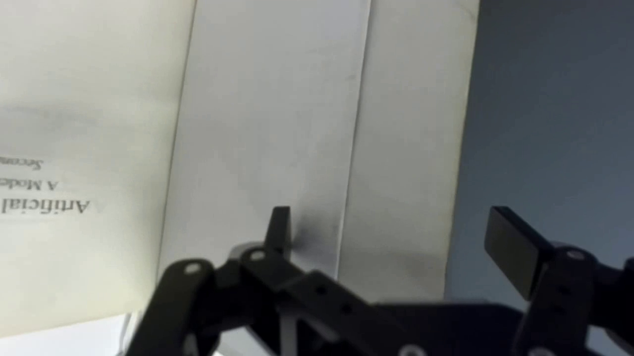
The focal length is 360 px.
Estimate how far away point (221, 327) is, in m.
0.115
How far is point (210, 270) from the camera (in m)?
0.106
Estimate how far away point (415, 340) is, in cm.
7.4
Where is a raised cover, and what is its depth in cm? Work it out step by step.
Location: (406, 134)
Opposite edges: (354, 141), (459, 154)
Apparent size = √((459 - 354)² + (154 - 141)²) = 106 px
True size ≈ 4.0 cm
Distance from the camera = focal length · true size / apparent size = 360 · 4.0 / 106 = 13.6 cm
